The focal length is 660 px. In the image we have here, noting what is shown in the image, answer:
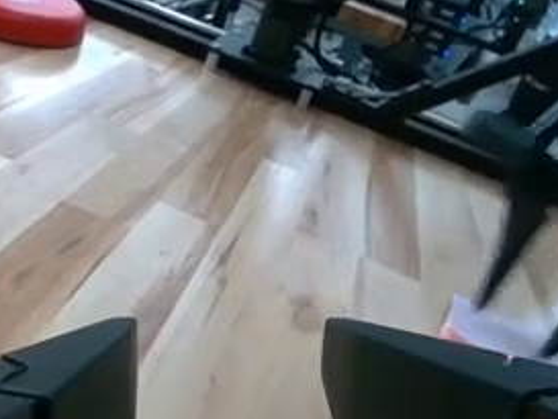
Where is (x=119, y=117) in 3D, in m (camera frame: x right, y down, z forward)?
(-0.127, -0.073, 0.515)

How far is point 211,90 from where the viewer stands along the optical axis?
662mm

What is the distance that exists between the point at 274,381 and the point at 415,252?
219 millimetres

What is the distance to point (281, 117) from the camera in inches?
26.26

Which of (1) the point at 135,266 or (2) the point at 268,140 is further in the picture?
(2) the point at 268,140

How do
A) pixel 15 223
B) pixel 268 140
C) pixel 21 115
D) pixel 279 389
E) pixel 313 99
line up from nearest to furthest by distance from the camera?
pixel 279 389
pixel 15 223
pixel 21 115
pixel 268 140
pixel 313 99

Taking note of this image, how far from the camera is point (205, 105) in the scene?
616mm

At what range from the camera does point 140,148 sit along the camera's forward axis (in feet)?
1.569

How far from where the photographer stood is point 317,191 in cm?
53.2

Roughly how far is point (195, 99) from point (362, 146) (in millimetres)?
176

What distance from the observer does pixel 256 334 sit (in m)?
0.336

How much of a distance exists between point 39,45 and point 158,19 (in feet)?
0.658

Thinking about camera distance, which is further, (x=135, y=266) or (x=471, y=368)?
(x=135, y=266)

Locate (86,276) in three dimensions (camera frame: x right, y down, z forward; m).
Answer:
(-0.097, 0.034, 0.321)

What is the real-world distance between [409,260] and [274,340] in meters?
0.173

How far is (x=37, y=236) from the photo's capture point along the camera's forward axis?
33.4cm

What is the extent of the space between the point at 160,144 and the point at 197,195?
0.236 feet

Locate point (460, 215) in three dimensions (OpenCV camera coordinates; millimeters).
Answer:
(154, 6, 602)

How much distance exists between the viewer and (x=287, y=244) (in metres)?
0.432

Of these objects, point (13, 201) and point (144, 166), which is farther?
point (144, 166)

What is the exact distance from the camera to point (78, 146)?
0.444 meters

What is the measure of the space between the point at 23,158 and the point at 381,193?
30.5 centimetres

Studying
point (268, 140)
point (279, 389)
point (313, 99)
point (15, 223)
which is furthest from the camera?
point (313, 99)
